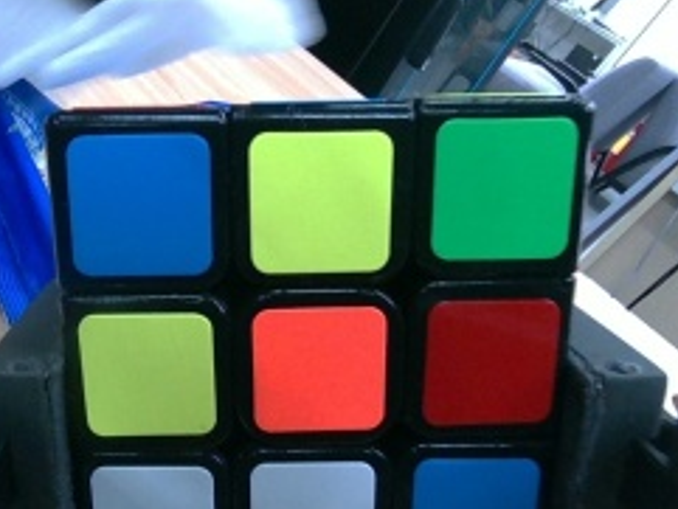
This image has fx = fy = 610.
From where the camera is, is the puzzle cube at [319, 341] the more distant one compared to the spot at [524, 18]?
no
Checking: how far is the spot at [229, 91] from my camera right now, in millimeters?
436
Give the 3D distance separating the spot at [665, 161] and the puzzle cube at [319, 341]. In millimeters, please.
1667
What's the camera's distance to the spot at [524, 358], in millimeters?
79
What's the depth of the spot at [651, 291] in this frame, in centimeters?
153.5
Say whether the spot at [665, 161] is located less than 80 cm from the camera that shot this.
no
